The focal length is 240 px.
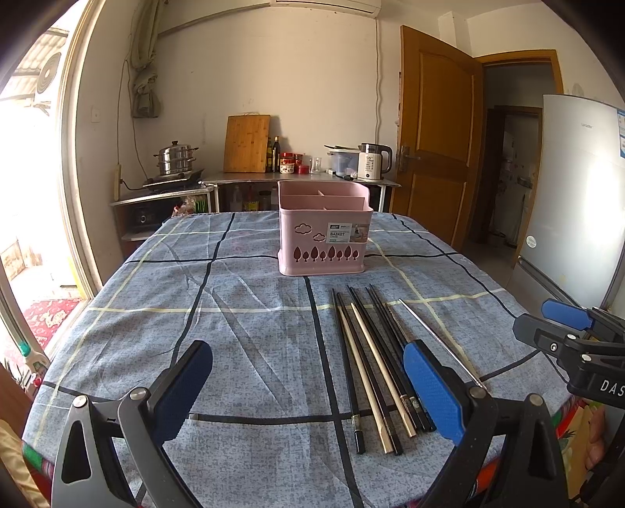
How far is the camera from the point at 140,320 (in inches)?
10.45

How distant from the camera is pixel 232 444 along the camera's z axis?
0.150m

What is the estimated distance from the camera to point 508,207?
2599 mm

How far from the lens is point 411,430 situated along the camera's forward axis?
0.539 ft

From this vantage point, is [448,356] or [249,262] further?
[249,262]

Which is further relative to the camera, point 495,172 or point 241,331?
point 495,172

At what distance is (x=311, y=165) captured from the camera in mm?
1632

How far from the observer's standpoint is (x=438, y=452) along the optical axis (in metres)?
0.141

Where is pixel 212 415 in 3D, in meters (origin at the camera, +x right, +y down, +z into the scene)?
(-0.085, 0.124, 0.171)

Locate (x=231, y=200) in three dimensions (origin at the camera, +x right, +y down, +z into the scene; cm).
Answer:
(-54.7, -51.1, 157.0)

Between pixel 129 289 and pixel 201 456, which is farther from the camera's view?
pixel 129 289

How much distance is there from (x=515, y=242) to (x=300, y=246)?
421.2 centimetres

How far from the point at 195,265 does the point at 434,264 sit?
18.43 inches

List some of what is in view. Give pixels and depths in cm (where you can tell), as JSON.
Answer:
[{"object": "fridge", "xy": [574, 195]}, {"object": "pink utensil basket", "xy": [322, 235], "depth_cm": 36.9}, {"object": "wooden door", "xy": [434, 129], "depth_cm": 127.7}, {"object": "blue checked cloth", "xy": [242, 297], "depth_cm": 32.9}, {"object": "steel counter", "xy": [297, 178]}]

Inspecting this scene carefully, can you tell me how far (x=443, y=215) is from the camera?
1625 mm

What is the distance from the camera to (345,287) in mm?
366

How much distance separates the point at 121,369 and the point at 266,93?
6.017ft

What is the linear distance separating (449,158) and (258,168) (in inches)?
55.16
